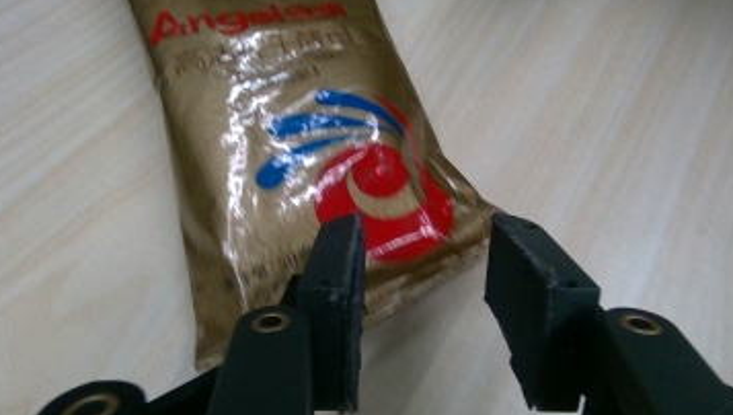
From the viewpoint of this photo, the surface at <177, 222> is 15 cm away.
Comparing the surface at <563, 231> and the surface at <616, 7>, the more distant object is the surface at <616, 7>.
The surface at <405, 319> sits 13 cm from the camera.
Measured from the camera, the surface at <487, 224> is 14 cm away.
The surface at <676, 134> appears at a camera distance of 17 cm.
